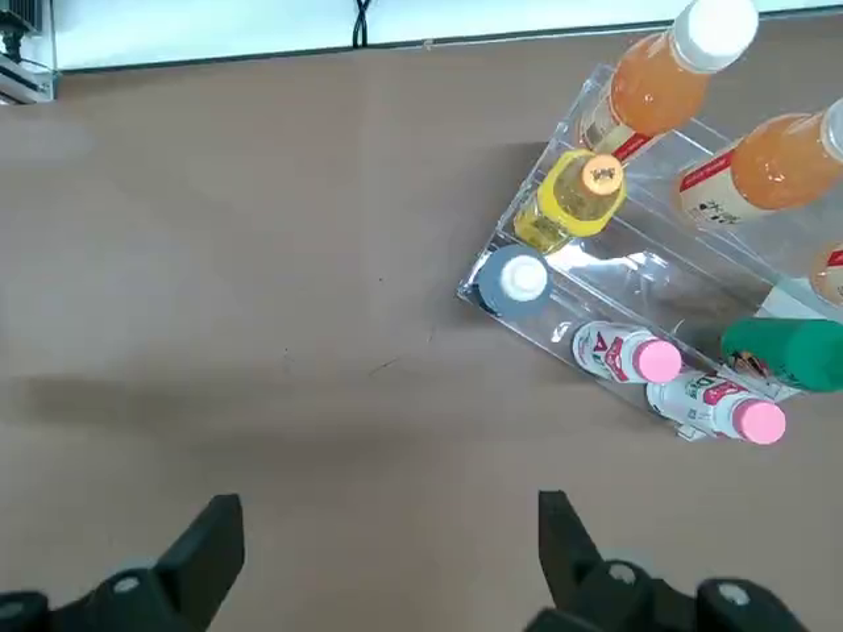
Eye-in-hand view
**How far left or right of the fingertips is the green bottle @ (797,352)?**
33.3 centimetres to the right

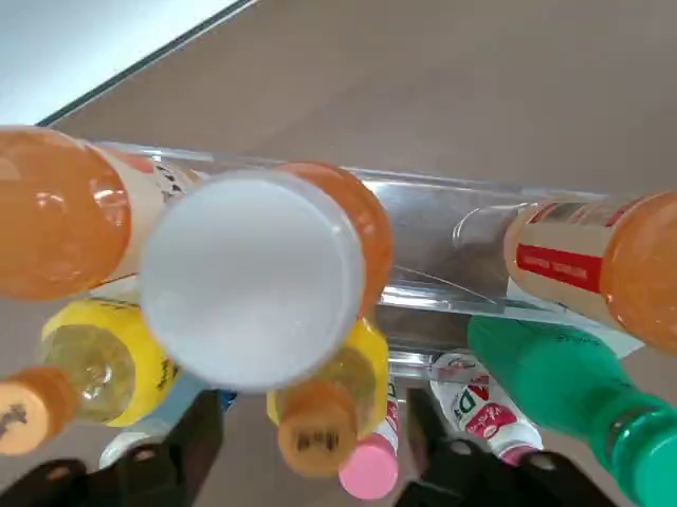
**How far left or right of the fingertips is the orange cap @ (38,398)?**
10.4 centimetres to the left

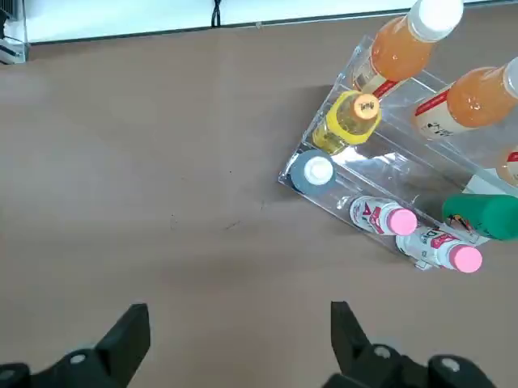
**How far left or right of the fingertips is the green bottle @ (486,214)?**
32.6 centimetres to the right

